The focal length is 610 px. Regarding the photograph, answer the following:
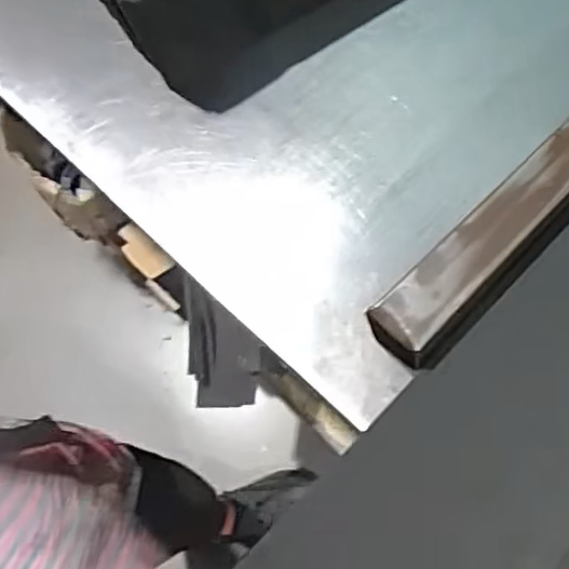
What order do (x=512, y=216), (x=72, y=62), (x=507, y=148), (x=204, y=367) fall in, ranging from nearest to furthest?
(x=512, y=216)
(x=507, y=148)
(x=72, y=62)
(x=204, y=367)

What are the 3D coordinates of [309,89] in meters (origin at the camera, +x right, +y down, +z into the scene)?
(0.022, -0.180, 0.544)

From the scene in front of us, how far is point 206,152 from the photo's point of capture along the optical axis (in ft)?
1.767

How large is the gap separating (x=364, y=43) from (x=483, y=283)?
0.292m

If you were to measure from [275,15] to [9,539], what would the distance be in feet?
1.463

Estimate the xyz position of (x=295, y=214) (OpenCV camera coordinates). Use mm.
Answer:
(10, -59, 506)

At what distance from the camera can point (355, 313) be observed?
0.479 meters

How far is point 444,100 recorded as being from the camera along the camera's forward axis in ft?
1.711

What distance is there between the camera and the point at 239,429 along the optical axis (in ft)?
4.301

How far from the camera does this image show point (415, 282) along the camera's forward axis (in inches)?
15.30

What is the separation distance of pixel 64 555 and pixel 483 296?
9.76 inches

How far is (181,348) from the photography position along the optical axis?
4.460ft

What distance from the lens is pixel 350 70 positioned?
54.7 centimetres

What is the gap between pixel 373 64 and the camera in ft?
1.790

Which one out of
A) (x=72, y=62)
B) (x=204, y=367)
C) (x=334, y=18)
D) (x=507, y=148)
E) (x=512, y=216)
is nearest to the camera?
(x=512, y=216)

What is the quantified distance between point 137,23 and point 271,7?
4.75 inches

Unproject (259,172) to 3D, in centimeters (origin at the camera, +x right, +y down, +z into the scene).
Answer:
(-1.9, -9.7, 52.3)

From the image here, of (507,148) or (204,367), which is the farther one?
(204,367)

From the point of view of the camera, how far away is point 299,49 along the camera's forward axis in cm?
55.9

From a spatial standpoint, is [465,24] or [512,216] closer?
[512,216]

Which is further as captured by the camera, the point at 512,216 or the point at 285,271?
the point at 285,271

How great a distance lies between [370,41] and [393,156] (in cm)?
13.2

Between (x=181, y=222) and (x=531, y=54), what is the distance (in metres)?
0.347
